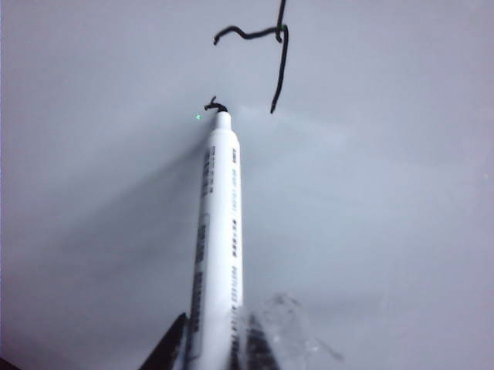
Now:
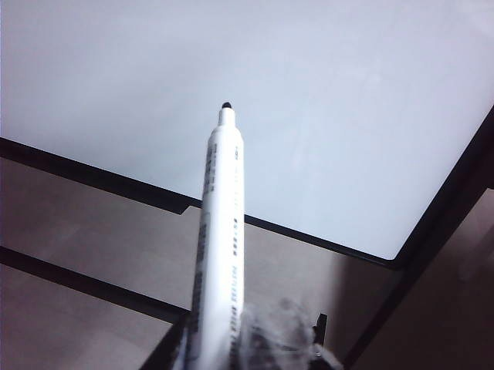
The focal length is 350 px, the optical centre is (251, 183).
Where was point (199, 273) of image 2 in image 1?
on the gripper
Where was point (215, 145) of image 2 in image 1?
moved
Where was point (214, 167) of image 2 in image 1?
moved
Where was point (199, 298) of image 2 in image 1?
on the gripper
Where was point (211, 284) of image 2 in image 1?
moved
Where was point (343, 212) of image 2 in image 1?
out of view
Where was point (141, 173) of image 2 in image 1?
out of view
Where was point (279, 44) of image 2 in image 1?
out of view
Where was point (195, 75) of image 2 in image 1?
out of view
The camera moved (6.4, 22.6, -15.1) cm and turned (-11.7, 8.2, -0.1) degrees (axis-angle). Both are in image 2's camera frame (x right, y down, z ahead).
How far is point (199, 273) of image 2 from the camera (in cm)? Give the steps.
Same point in image 1: it moves with the camera, so can't triangulate
Estimated depth ≈ 10.1 cm
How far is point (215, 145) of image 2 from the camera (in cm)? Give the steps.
Same point in image 1: it moved, so can't triangulate
Estimated depth ≈ 13.4 cm
